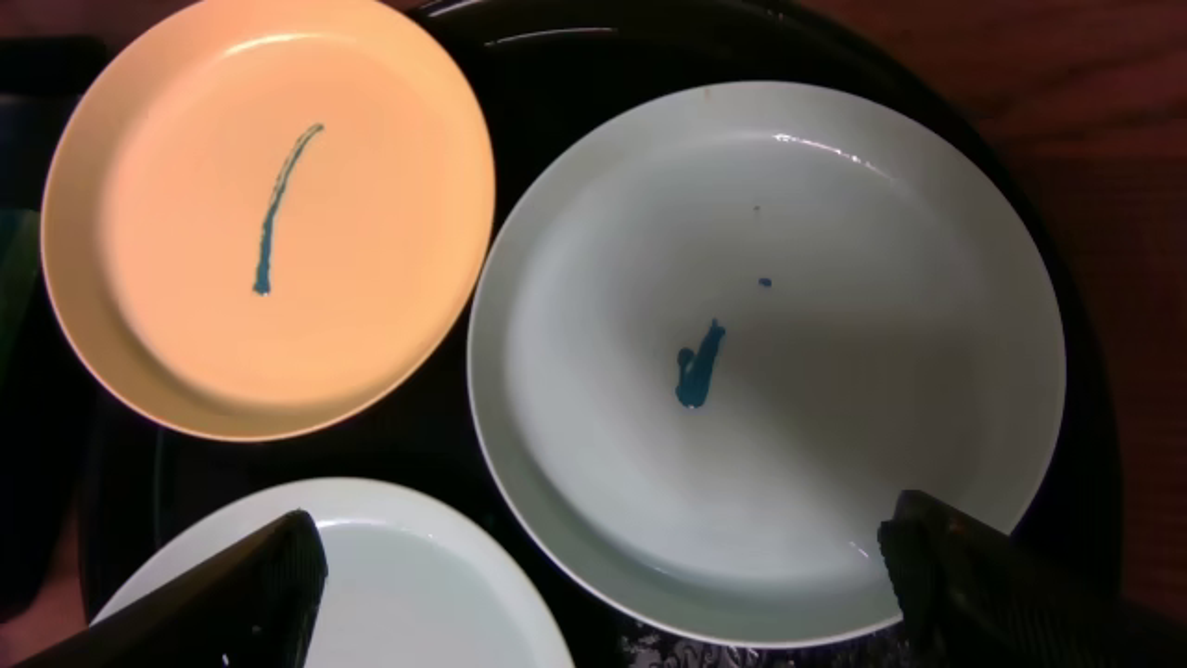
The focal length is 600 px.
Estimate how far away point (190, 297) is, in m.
0.25
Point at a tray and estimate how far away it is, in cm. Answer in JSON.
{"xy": [566, 62], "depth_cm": 25.4}
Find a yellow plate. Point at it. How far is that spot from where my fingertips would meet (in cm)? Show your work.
Where the fingertips would meet: pixel (586, 552), depth ≈ 9.5 cm
Yellow plate: pixel (269, 192), depth ≈ 25.1 cm
Forward = object depth - fingertip depth = 25.1 - 9.5 = 15.6 cm
Right of the fingertips ≈ -13.3 cm
Down from the fingertips ≈ -9.3 cm
Straight-line distance = sqrt(forward^2 + right^2 + down^2) = sqrt(15.6^2 + (-13.3)^2 + (-9.3)^2) = 22.5 cm
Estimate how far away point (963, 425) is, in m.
0.19
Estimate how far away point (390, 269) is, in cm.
23.7
